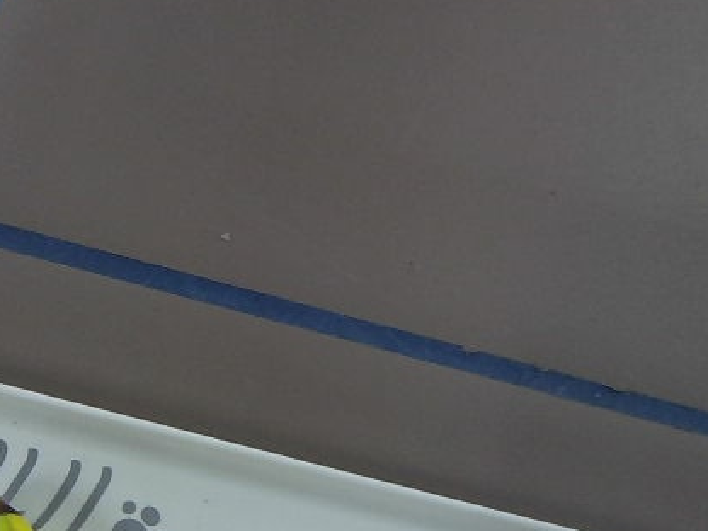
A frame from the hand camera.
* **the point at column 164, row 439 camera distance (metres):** 0.293
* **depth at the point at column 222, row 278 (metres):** 0.319
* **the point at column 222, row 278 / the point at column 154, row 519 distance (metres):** 0.097
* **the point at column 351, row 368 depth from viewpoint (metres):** 0.318
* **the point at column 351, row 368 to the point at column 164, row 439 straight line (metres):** 0.079
